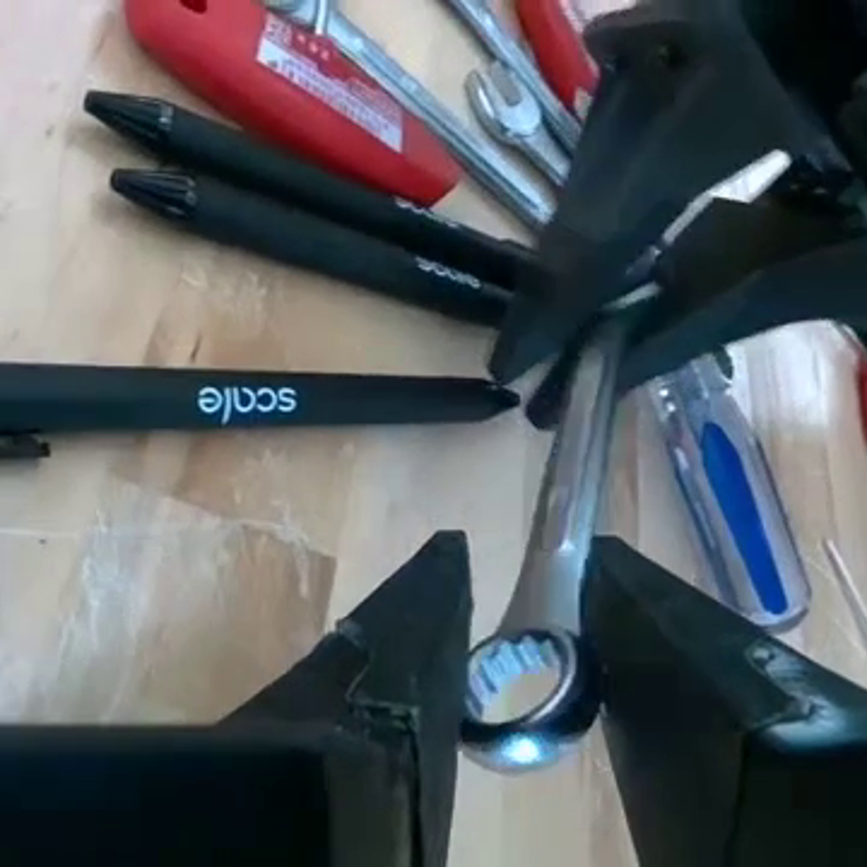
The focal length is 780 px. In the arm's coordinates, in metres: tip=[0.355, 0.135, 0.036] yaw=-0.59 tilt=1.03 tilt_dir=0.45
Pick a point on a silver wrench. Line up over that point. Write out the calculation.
Silver wrench: at (569, 516)
Going straight down, the gripper lands at: (529, 568)
Error right in the image ≈ 0.013 m
Error up in the image ≈ 0.011 m
Image right, in the arm's axes = (cos(yaw), sin(yaw)) = (cos(-0.59), sin(-0.59)) = (0.831, -0.556)
Image up, in the arm's axes = (-sin(yaw), cos(yaw)) = (0.556, 0.831)
Move = error right * image right + error up * image up = 0.013 * (0.831, -0.556) + 0.011 * (0.556, 0.831) = (0.017, 0.002) m
New position = tip + move = (0.355, 0.135) + (0.017, 0.002) = (0.372, 0.137) m
Distance to move = sqrt(0.017^2 + 0.002^2) = 0.017 m
Lined up before moving (within 0.02 m)? 0.017 < 0.02, so yes
